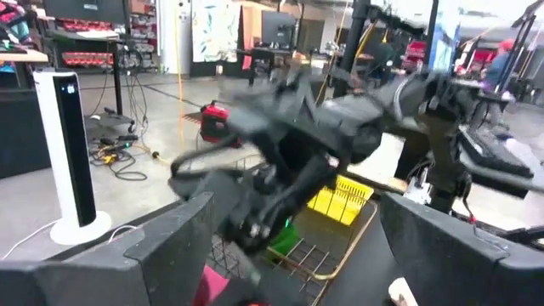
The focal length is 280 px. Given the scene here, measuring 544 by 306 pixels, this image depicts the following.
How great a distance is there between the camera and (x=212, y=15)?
16.221 ft

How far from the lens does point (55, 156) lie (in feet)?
4.44

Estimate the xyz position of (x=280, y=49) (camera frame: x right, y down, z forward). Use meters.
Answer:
(0.086, -1.615, 4.190)

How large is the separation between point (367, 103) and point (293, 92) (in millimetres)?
141

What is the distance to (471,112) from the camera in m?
0.43

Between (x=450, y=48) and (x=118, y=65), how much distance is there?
3.08 metres

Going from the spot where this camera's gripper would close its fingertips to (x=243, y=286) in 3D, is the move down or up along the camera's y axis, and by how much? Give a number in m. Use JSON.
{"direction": "down", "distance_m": 0.091}

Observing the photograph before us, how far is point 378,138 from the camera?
31.0 centimetres

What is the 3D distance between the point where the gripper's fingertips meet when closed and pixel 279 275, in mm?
147

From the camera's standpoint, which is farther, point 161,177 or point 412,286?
point 161,177

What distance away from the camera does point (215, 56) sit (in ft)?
17.06

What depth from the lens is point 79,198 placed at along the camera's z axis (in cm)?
147.9

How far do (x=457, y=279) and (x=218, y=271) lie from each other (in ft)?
1.46

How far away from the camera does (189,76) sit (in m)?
5.56

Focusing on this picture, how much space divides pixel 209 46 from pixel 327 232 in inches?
206.01

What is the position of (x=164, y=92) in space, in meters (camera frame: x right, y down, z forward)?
(-1.887, -1.089, 4.710)

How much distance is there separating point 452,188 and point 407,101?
14.73 inches

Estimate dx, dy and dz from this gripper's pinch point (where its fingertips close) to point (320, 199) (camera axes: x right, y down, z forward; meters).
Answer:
(0.098, 0.082, 0.530)

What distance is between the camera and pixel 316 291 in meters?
0.44

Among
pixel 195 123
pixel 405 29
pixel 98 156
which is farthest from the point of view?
pixel 195 123

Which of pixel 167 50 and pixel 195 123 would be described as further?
pixel 167 50

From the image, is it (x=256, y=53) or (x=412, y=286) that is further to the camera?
(x=256, y=53)

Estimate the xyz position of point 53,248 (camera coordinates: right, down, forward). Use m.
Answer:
(-1.188, 0.501, 1.467)

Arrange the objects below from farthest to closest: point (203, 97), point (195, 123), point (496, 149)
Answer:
point (203, 97)
point (195, 123)
point (496, 149)

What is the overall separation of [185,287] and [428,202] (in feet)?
2.46

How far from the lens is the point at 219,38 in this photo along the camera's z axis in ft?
16.71

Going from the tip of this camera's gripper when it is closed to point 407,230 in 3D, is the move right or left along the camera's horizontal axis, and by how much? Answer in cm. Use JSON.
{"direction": "right", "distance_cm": 3.2}
